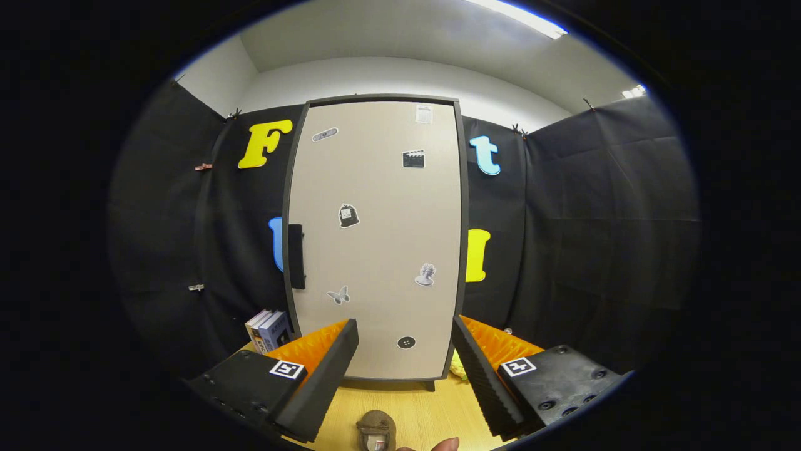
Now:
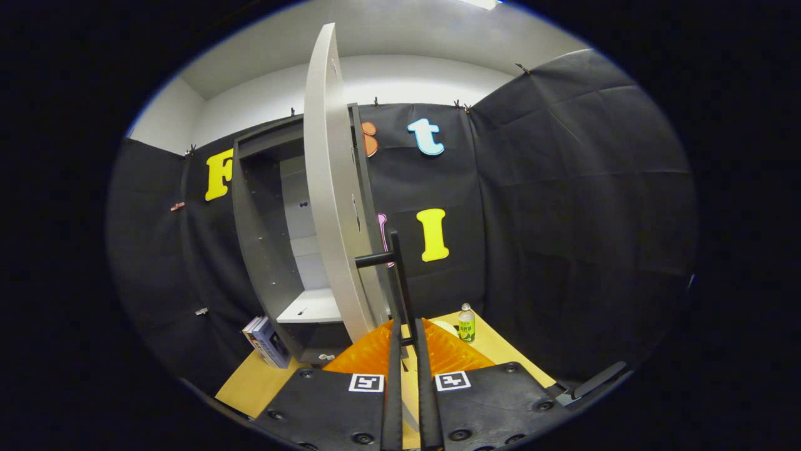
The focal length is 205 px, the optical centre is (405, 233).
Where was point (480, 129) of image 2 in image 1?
[535, 157]
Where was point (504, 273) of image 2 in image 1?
[531, 304]
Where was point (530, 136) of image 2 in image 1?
[584, 173]
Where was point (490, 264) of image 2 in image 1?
[519, 293]
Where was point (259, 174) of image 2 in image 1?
hidden
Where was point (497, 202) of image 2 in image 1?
[540, 232]
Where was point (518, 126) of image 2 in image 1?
[573, 161]
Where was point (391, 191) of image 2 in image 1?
hidden
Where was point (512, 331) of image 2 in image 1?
hidden
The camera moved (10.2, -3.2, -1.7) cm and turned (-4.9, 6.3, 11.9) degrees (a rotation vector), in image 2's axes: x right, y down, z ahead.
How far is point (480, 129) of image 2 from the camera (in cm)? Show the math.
Match in image 1: (535, 157)
Lens distortion: too large to triangulate
Depth ≈ 102.7 cm
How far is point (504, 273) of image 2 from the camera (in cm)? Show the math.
Match in image 1: (531, 304)
Lens distortion: too large to triangulate
Depth ≈ 106.0 cm
